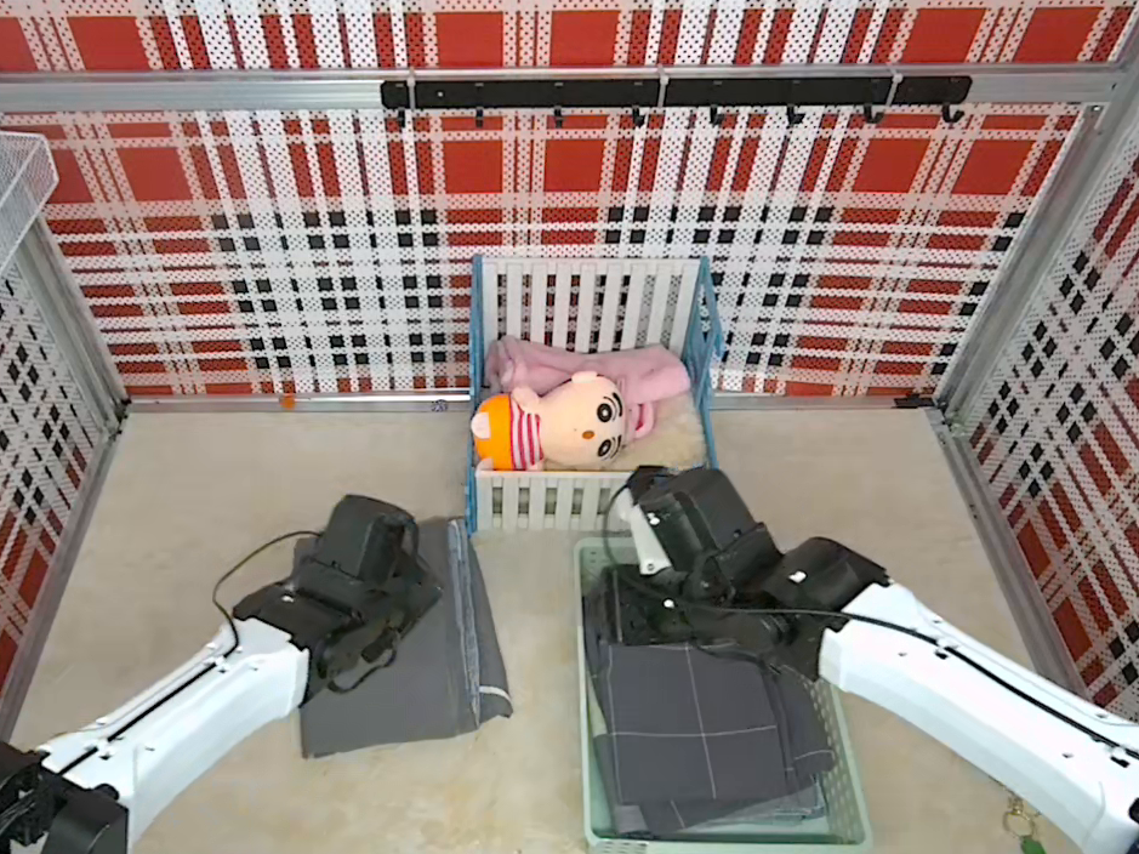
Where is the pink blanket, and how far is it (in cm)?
(512, 365), 107.9 cm
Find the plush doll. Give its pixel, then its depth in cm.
(585, 420), 102.6 cm
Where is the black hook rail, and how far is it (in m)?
(636, 95), 0.893 m
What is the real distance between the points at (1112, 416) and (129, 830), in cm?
102.9
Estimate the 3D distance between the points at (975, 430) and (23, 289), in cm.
125.9
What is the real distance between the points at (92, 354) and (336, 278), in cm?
34.0
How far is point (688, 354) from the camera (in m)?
1.197
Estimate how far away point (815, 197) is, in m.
1.054
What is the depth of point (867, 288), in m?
1.153
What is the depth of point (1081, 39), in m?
0.902
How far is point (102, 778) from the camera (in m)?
0.462
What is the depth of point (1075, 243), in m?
1.026
